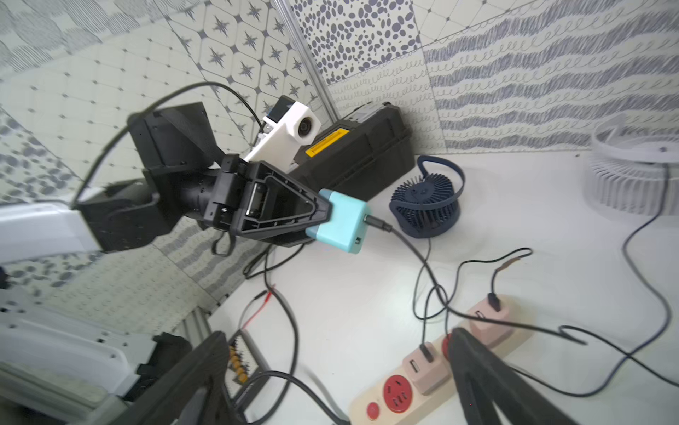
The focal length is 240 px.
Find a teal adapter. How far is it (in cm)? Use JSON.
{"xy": [340, 232], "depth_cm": 18.8}
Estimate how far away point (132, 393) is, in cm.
35.0
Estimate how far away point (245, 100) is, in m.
0.71
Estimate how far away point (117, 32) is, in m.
0.53
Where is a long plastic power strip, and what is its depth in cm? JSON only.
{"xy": [425, 403], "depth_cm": 28.6}
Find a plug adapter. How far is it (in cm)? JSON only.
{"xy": [428, 374], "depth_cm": 28.5}
